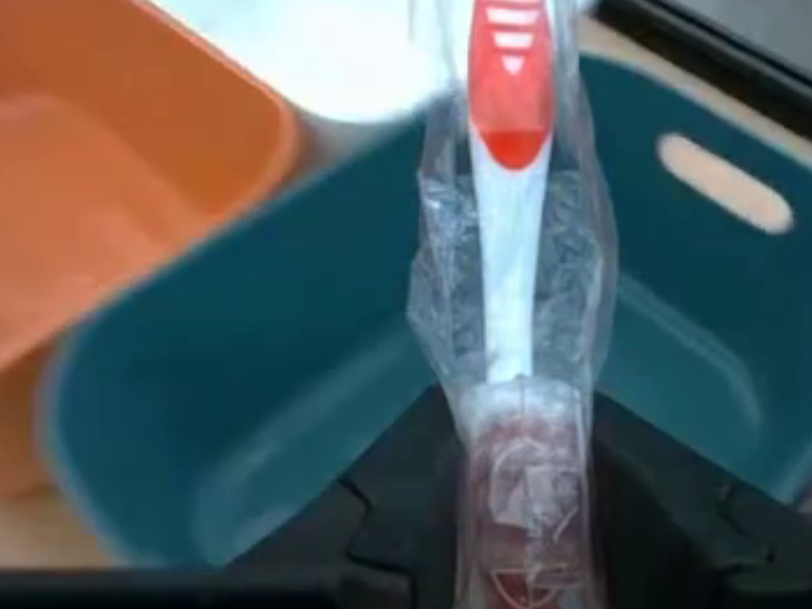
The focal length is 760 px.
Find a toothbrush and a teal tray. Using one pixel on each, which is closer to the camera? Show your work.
Toothbrush: pixel (506, 124), depth ≈ 11.4 cm
Teal tray: pixel (240, 373), depth ≈ 22.0 cm
Comparison: 11.4 < 22.0
Closer to the camera: toothbrush
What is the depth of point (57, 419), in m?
0.159
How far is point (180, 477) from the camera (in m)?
0.214
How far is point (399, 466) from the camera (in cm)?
7.8
